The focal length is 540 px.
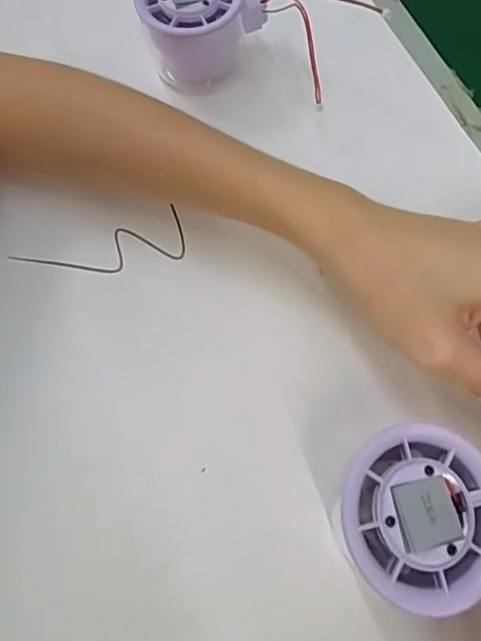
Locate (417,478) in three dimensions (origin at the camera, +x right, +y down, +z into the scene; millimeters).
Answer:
(66, 54, 206)

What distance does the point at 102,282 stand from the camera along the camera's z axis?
28.5 centimetres

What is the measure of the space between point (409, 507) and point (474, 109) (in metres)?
0.243

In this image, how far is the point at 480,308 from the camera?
0.648 ft

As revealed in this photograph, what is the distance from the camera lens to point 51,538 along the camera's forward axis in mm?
261

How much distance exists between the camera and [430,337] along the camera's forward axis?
0.650ft

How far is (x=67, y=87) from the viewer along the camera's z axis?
0.240 meters

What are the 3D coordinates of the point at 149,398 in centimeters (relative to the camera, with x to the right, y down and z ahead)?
(-4.1, 3.3, 27.7)

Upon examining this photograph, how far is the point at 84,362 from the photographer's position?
27.9 centimetres

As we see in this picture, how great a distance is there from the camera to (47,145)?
25.0 centimetres

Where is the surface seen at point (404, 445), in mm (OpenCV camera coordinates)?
(64, 44, 214)

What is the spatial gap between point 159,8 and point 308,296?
0.569ft

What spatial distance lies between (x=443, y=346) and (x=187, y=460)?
13.4cm

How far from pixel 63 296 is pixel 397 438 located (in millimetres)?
175

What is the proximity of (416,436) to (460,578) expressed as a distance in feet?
0.151

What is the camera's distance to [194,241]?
28.4 centimetres

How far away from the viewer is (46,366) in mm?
278
